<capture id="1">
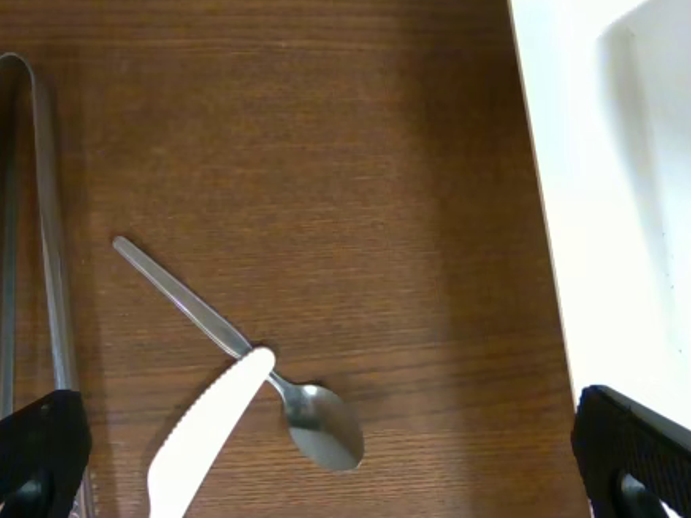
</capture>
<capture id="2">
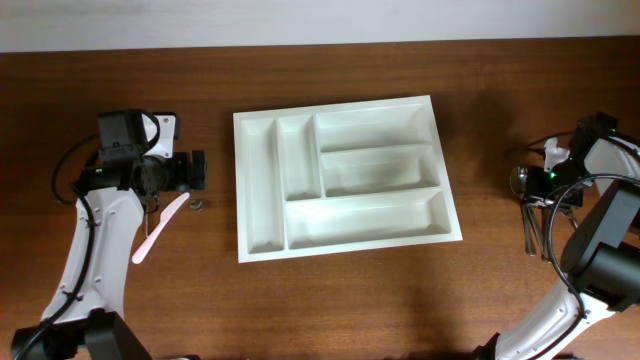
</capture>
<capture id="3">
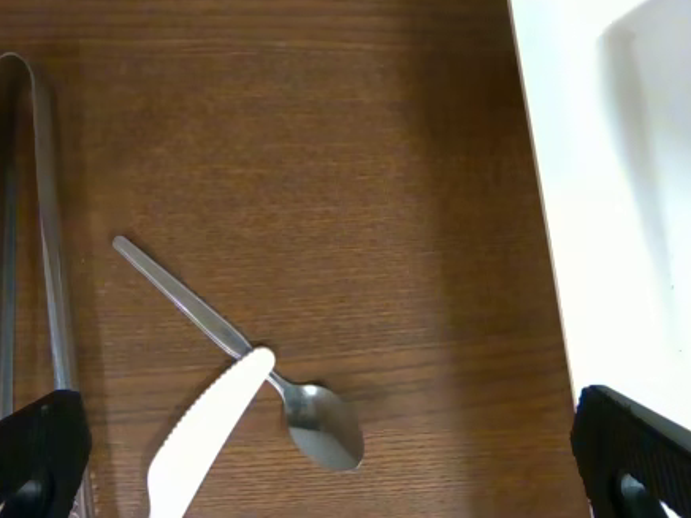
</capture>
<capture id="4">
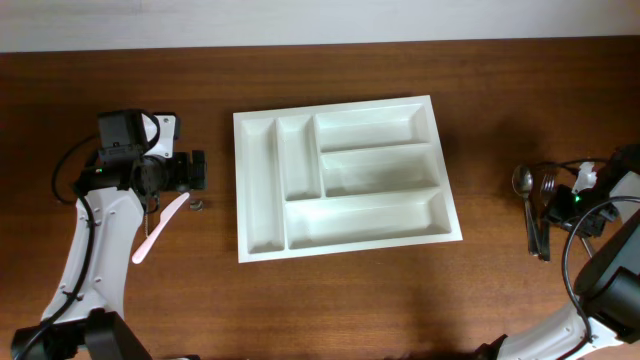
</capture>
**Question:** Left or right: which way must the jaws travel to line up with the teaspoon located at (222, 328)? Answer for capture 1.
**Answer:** left

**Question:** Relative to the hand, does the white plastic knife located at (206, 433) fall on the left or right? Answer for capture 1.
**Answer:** left

